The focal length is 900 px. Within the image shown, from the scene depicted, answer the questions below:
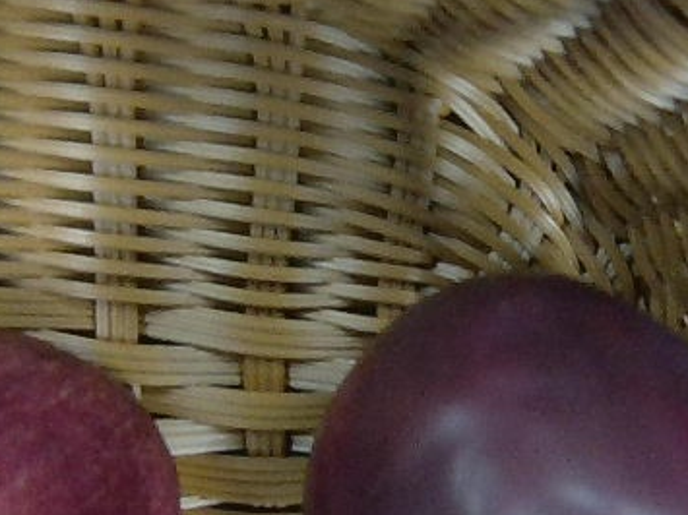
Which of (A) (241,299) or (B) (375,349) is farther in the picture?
(A) (241,299)

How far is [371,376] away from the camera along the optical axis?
151mm

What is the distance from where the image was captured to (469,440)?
0.435ft

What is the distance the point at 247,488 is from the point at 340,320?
1.71 inches

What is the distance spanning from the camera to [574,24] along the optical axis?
0.144 metres

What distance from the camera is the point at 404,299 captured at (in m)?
0.187

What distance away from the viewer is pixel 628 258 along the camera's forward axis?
0.189 meters

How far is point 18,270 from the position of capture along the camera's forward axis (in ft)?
0.612

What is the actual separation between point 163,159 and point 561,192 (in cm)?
8.0

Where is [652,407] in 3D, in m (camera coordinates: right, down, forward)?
(0.047, 0.023, 0.134)

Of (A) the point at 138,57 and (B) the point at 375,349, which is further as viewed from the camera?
(A) the point at 138,57

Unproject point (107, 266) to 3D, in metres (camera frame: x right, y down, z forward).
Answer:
(-0.047, 0.002, 0.184)

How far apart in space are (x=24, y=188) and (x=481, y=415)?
103 millimetres

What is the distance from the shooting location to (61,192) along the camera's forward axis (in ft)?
0.603

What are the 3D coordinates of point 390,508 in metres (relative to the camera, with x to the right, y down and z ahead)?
(0.007, 0.038, 0.135)

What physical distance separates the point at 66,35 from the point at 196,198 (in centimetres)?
3.8

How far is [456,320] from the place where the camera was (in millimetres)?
148

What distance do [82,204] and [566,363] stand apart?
0.328ft

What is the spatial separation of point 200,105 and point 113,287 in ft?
0.133

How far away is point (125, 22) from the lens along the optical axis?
17.6 cm
